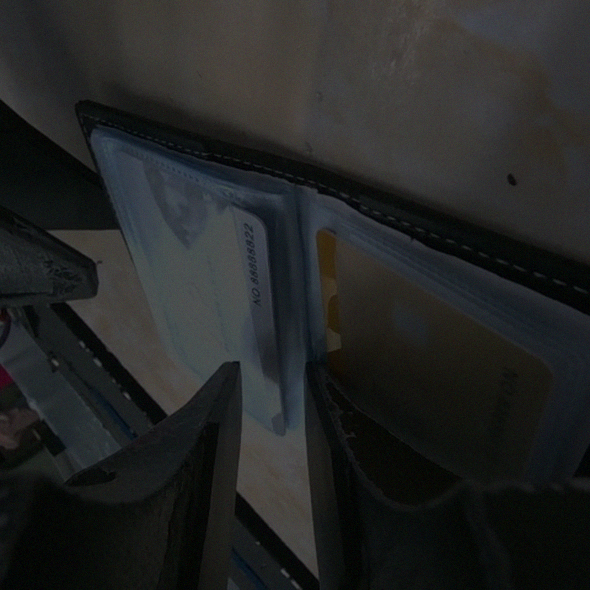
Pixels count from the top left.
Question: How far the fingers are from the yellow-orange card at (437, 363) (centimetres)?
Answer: 5.5

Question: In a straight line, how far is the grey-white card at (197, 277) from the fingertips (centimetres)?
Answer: 3.5

